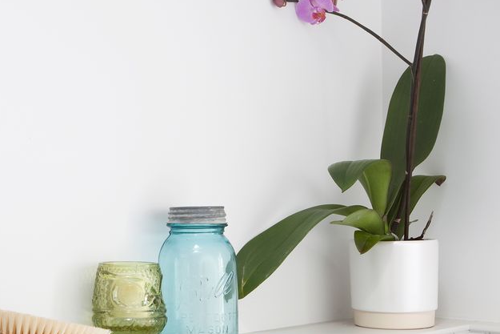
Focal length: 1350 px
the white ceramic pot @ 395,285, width Around 0.5ft
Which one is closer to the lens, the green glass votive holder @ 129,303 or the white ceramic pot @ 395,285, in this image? The green glass votive holder
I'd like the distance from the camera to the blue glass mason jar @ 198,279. Around 5.5ft
